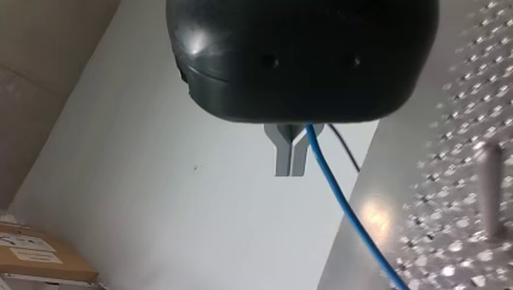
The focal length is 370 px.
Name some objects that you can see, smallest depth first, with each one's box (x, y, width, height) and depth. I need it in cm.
1. textured metal sheet: [396, 0, 117, 290]; 28.8 cm
2. gray metal rod: [475, 143, 28, 95]; 29.6 cm
3. brown cardboard box: [0, 222, 98, 60]; 127.1 cm

